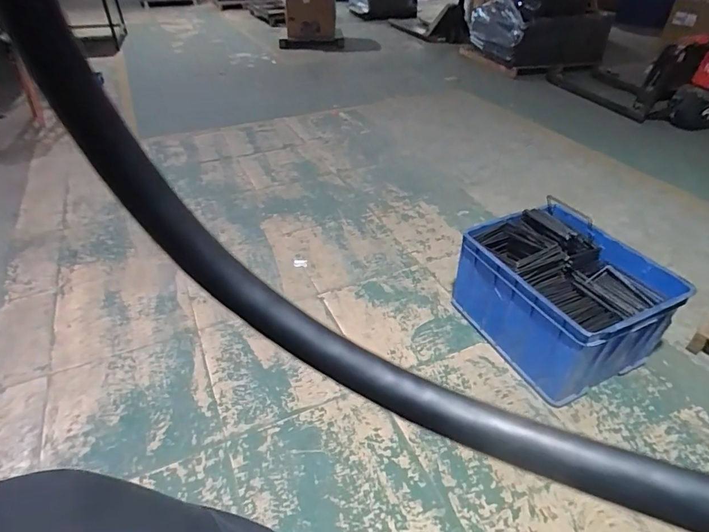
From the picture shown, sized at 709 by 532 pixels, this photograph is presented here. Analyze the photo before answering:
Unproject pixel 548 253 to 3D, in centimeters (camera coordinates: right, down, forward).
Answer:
(63.5, -4.1, 142.5)

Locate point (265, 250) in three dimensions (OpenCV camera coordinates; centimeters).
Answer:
(-41.9, -7.2, 202.6)

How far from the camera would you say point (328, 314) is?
1738 mm

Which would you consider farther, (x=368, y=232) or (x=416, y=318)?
(x=368, y=232)

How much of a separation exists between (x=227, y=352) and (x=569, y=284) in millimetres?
1216

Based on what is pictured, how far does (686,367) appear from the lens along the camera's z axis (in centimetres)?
151.4

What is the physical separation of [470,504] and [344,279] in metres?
1.00

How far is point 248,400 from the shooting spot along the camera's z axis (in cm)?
140.8

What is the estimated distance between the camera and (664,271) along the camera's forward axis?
1422 mm

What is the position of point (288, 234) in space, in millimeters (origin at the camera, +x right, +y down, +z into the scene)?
(-332, -159, 2163)

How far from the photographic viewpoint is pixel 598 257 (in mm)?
1504

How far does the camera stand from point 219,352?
155.6 centimetres

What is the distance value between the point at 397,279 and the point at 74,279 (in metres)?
1.42

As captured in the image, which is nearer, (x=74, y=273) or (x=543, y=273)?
(x=543, y=273)

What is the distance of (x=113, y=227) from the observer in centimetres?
217.5

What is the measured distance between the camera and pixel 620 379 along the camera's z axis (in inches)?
58.11

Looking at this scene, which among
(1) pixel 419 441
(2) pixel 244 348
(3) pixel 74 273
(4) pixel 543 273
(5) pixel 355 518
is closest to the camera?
(5) pixel 355 518

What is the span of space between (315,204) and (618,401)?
62.30 inches

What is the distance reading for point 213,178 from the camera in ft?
8.77

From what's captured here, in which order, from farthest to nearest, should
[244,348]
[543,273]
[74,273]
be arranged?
1. [74,273]
2. [244,348]
3. [543,273]

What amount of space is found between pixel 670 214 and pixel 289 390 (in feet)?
7.04

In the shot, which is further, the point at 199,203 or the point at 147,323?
the point at 199,203

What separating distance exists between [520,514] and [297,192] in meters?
1.83
